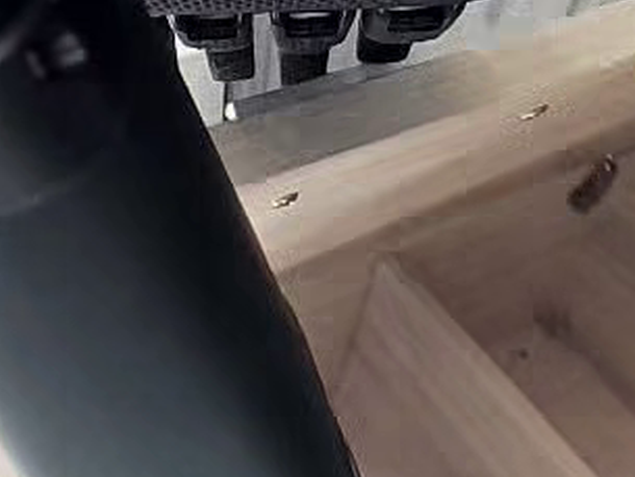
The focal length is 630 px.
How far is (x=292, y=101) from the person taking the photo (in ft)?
0.452

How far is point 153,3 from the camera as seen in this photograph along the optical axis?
69 millimetres

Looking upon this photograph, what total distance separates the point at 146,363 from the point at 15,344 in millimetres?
11

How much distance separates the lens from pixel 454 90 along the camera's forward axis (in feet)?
0.538

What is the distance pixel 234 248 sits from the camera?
59 millimetres

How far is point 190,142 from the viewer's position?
5.5 centimetres

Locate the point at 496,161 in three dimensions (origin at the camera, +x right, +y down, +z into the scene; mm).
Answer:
(58, -26, 219)

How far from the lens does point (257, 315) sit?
61 millimetres

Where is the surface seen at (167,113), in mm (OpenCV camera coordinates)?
(-13, -11, 52)

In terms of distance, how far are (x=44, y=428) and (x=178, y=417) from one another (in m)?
0.012

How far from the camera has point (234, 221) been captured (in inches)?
2.36

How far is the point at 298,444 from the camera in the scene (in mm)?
67

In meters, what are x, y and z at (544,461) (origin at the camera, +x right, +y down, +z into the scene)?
(0.151, 0.150, 0.475)

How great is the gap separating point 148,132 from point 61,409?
0.026m

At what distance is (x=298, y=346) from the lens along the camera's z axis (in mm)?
69
